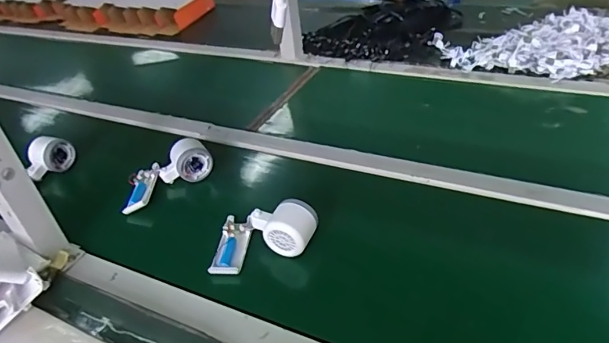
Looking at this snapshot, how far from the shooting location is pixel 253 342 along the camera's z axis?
1.637ft

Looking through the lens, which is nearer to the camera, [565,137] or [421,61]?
[565,137]

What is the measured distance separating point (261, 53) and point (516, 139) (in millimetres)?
610

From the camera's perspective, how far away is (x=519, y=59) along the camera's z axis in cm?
91.8

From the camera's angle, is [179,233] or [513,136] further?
[513,136]

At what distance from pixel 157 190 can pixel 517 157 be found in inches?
24.99

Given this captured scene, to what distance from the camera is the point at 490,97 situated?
2.771 ft

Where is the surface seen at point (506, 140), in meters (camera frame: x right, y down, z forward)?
(0.370, -0.056, 0.846)

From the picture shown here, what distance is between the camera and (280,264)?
24.50 inches

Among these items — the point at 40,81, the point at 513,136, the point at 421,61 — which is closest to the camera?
the point at 513,136

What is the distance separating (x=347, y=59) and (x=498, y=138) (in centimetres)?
38.9

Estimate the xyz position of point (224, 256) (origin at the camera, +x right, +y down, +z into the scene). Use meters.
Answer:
(-0.106, 0.111, 0.608)

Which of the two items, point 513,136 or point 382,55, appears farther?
point 382,55

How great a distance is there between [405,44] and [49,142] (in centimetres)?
77.1

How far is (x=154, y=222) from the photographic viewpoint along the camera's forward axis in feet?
2.339

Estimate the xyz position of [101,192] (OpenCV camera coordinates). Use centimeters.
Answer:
(-37.1, 3.9, 84.8)

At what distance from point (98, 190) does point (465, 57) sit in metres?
0.780

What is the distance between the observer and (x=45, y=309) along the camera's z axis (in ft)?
1.833

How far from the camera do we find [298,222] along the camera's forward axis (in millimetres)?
582

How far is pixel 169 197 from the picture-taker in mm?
750

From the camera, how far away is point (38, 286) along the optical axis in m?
0.549

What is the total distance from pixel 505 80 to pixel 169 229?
2.288ft

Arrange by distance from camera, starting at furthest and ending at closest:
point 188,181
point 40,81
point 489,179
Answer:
1. point 40,81
2. point 188,181
3. point 489,179
